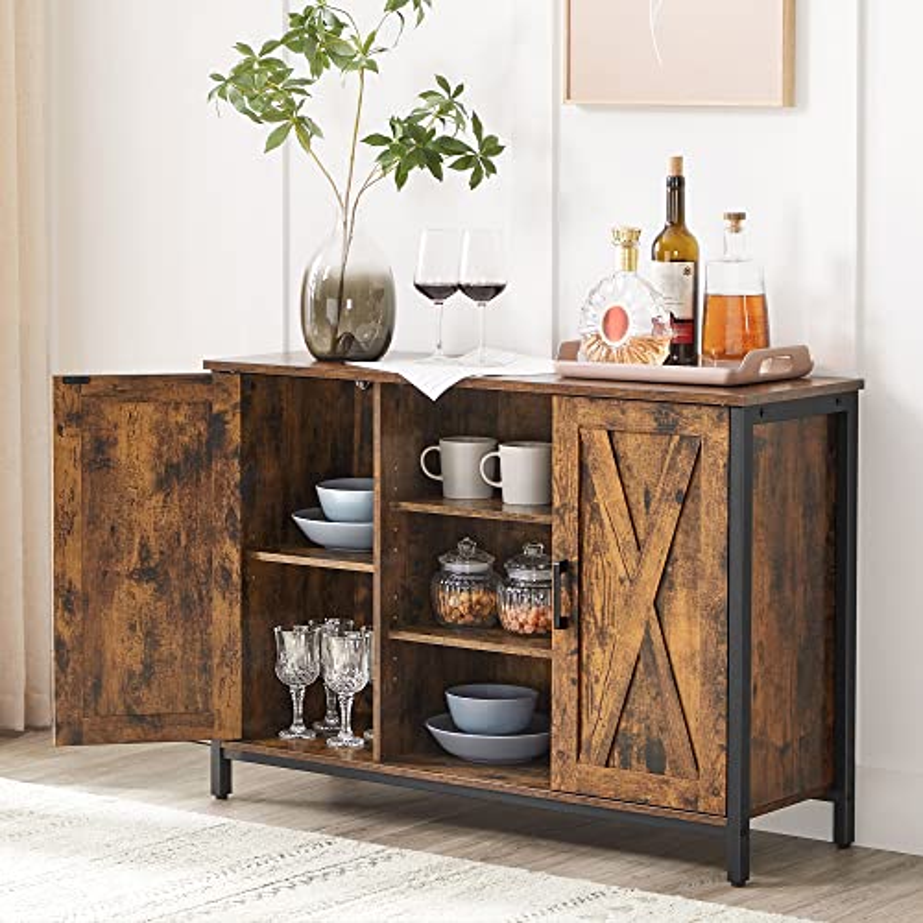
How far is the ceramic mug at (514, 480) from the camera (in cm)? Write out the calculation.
Edges: (479, 474), (551, 474)
Real size ≈ 13.1 cm
Size in pixels = 551 − 479 = 72 px
Focal length ≈ 3320 px
Depth = focal length × real size ÷ size in pixels = 3320 × 13.1 ÷ 72 = 604.1 cm
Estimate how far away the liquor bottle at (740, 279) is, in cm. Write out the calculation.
Edges: (736, 212), (735, 363)
Real size ≈ 27.1 cm
Size in pixels = √((736 − 735)² + (363 − 212)²) = 151 px
Depth = focal length × real size ÷ size in pixels = 3320 × 27.1 ÷ 151 = 595.8 cm
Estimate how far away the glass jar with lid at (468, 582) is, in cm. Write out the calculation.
Edges: (465, 536), (465, 626)
Real size ≈ 17.1 cm
Size in pixels = 626 − 536 = 90 px
Depth = focal length × real size ÷ size in pixels = 3320 × 17.1 ÷ 90 = 630.8 cm
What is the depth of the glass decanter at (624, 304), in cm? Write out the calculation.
Edges: (626, 226), (626, 364)
Real size ≈ 24.4 cm
Size in pixels = 364 − 226 = 138 px
Depth = focal length × real size ÷ size in pixels = 3320 × 24.4 ÷ 138 = 587.0 cm
